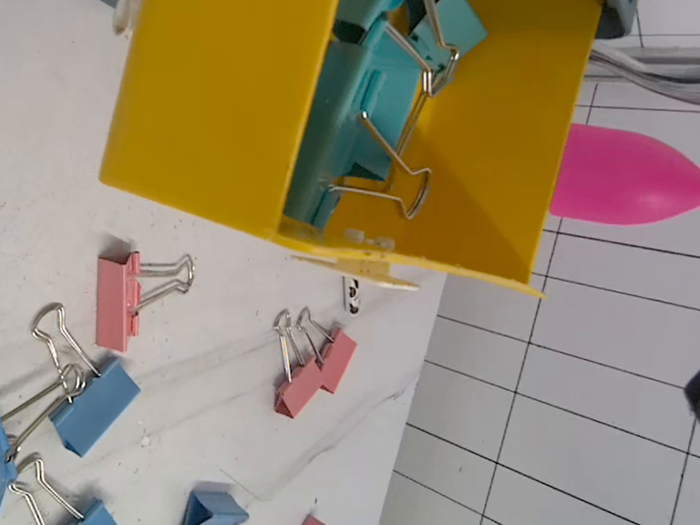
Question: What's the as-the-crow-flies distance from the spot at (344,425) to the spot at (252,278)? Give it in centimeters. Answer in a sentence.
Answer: The segment joining the spot at (344,425) and the spot at (252,278) has a length of 25.6 centimetres.

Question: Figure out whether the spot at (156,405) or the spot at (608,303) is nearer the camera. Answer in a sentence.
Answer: Between the spot at (608,303) and the spot at (156,405), the lens is nearest to the spot at (156,405).

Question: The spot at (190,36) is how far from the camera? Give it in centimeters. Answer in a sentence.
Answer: The spot at (190,36) appears at a camera distance of 12.9 centimetres.

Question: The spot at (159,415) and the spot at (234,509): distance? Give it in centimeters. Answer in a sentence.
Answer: The actual distance between the spot at (159,415) and the spot at (234,509) is close to 11.8 centimetres.

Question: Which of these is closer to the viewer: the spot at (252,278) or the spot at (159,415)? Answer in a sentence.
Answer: Of the spot at (252,278) and the spot at (159,415), nearest the camera position is the spot at (159,415).

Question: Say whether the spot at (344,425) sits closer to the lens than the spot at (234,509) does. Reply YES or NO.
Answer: NO

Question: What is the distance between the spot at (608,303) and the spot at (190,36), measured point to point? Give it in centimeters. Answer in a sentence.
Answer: In the real scene, the spot at (608,303) and the spot at (190,36) are separated by 78.7 centimetres, point to point.

